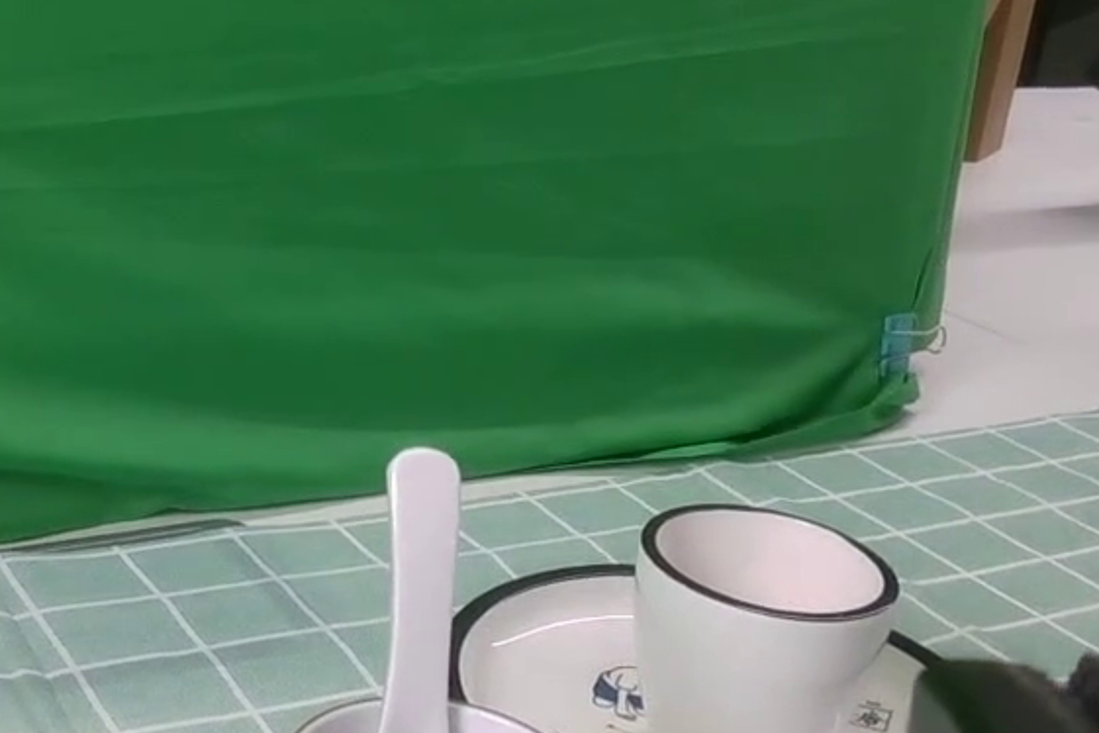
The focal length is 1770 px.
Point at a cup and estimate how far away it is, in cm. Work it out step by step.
Position in the image: (761, 588)
Edges: (637, 656), (876, 656)
Apparent span = 876 − 637 = 239 px
Actual span ≈ 7.3 cm
Depth = focal length × actual span / apparent span = 1770 × 7.3 / 239 = 54.1 cm
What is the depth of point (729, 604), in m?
0.519
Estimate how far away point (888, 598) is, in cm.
52.3
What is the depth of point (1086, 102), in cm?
178.3
